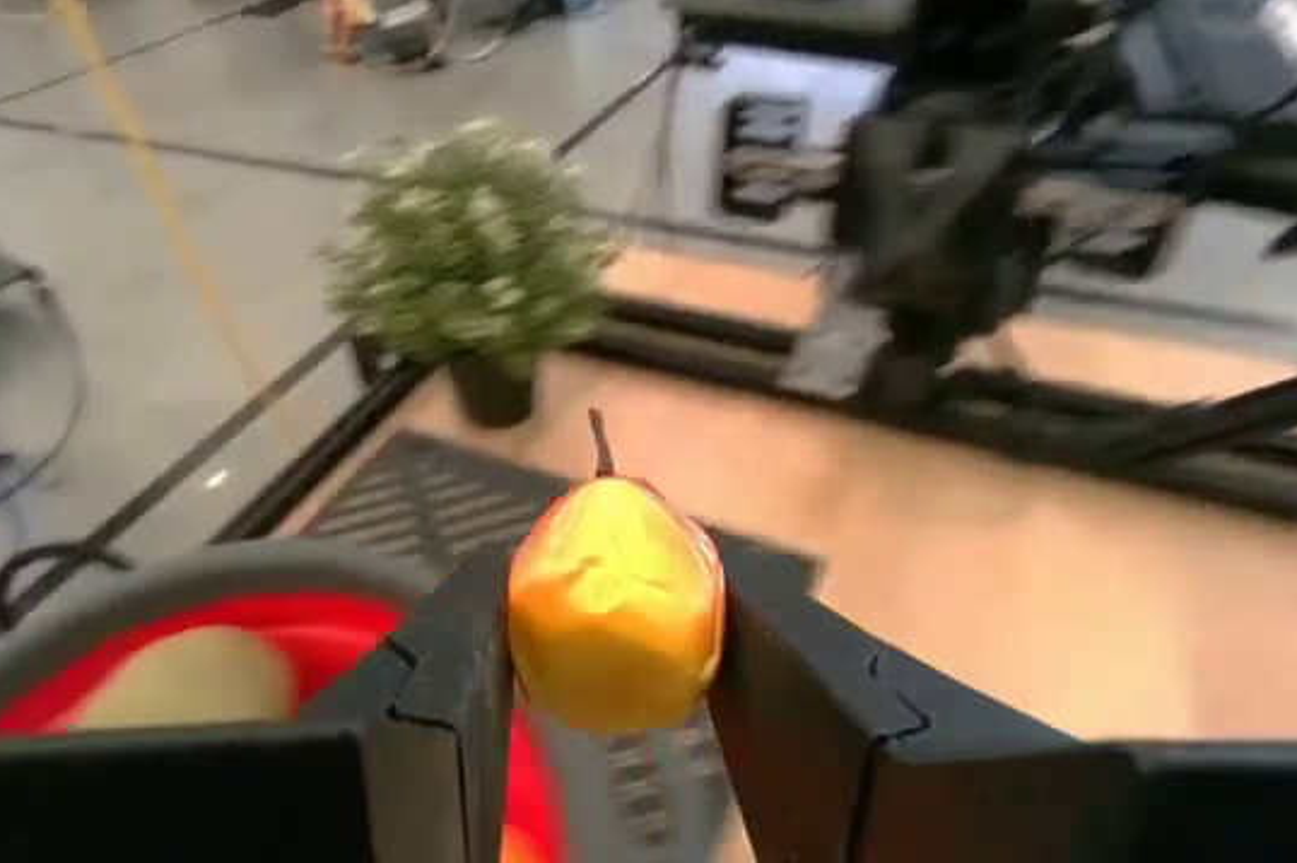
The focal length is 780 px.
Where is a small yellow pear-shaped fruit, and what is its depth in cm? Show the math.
Location: (613, 572)
Edge pixels: (558, 718), (673, 509)
Apparent span = √((673 − 558)² + (718 − 509)²) = 239 px
Actual span ≈ 2.8 cm
Depth = focal length × actual span / apparent span = 780 × 2.8 / 239 = 9.1 cm
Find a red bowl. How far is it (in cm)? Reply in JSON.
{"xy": [324, 625], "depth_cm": 23.6}
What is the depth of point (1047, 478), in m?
0.51
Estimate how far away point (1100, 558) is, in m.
0.46
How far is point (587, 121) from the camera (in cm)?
312.1
